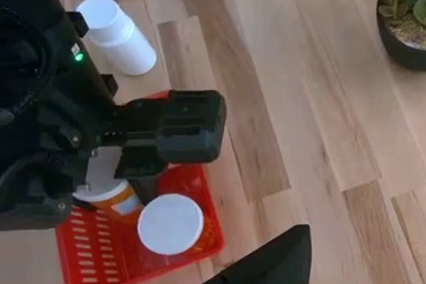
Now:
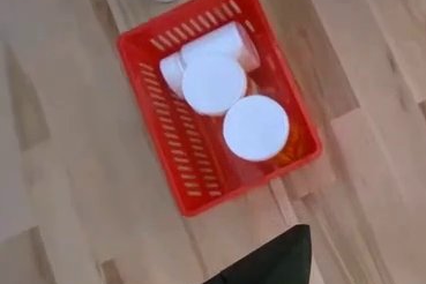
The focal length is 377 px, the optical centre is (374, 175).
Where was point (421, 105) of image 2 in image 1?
[344, 193]
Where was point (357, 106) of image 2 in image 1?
[288, 187]
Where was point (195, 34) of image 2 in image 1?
hidden
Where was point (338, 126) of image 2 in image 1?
[268, 203]
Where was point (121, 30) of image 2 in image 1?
hidden
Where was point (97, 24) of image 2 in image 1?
hidden
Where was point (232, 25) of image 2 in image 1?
hidden
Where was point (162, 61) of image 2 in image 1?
hidden
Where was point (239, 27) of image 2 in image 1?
hidden
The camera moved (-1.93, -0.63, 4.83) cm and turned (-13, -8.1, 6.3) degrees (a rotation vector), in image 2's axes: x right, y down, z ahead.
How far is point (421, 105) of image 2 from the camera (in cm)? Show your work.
Match in image 1: (344, 193)
Lens distortion: small
Corrected for the turn = (344, 193) rotated by (13, 8.1, -6.3) degrees = (395, 107)
Shift in x = 395 - 421 = -26 px
Pixels from centre = 395 - 374 = 21 px
Depth = (focal length * move right - pixels from centre * move ahead) / shift = (377 * (-1.93) - 21 * 4.83) / (-26) = (-727.61 - 101.43) / (-26) = -829.04 / (-26) = 31.9 cm
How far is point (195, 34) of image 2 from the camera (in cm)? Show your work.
Match in image 1: hidden, so can't triangulate
Depth: about 29.9 cm
